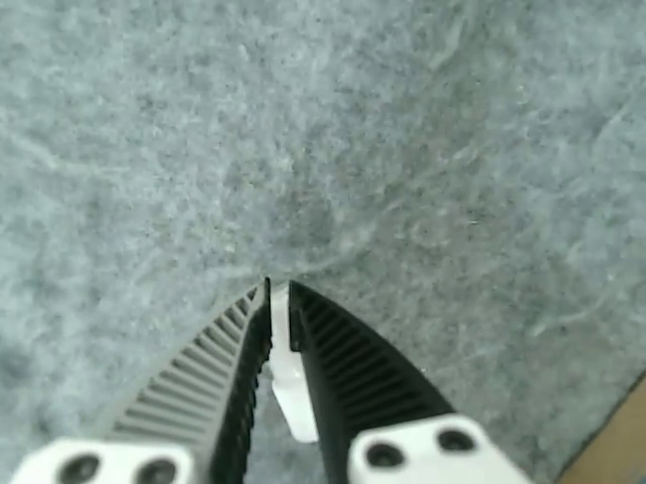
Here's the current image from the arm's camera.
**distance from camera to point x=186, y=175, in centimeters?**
15.4 centimetres

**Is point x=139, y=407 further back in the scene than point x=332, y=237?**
No

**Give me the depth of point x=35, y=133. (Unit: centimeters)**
14.7 centimetres

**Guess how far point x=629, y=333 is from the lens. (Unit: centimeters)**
17.8 centimetres

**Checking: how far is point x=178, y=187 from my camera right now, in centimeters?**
15.5 centimetres

